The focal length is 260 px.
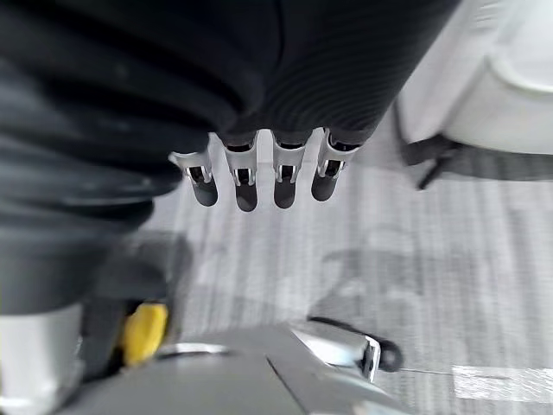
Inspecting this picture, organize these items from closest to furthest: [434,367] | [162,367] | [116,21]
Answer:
[116,21], [162,367], [434,367]

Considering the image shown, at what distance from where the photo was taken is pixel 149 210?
0.115m

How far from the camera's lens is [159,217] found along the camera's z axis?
2.254 ft

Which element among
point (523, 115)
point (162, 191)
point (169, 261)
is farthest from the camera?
point (169, 261)

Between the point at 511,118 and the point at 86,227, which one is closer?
the point at 86,227

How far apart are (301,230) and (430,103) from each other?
0.347 metres

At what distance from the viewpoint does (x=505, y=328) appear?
488 mm

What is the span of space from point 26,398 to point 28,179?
0.559 ft

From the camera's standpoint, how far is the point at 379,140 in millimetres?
646

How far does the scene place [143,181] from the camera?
0.081 meters

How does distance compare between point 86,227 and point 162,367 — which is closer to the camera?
point 86,227

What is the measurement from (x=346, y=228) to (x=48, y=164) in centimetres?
57.3

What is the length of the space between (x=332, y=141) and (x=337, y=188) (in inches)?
20.61

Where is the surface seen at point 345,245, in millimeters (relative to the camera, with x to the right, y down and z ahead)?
(171, 62, 583)

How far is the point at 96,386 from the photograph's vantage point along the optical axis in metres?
0.176

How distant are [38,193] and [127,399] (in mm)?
137

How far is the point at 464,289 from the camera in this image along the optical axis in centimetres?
52.0

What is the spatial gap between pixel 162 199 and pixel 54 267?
63.1 cm

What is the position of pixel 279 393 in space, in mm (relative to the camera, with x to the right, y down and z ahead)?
(7, 112, 166)

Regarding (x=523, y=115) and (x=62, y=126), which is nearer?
(x=62, y=126)

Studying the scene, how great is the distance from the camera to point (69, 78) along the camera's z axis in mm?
61

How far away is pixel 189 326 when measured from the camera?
584mm

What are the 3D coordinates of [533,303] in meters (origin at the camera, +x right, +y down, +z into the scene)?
(0.510, 0.166, 0.490)
